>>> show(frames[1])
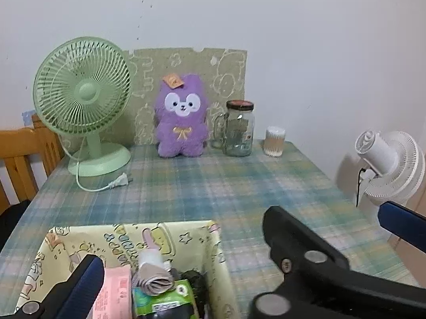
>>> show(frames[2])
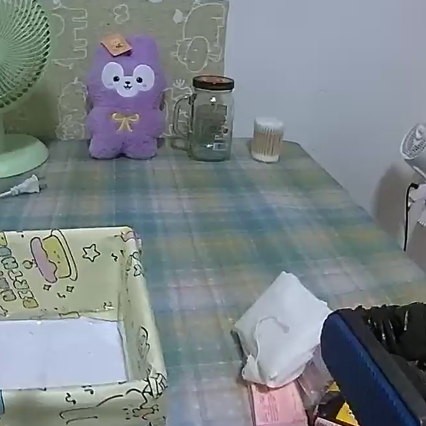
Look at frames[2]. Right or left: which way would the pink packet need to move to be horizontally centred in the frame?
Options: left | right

left

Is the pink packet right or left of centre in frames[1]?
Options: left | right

left

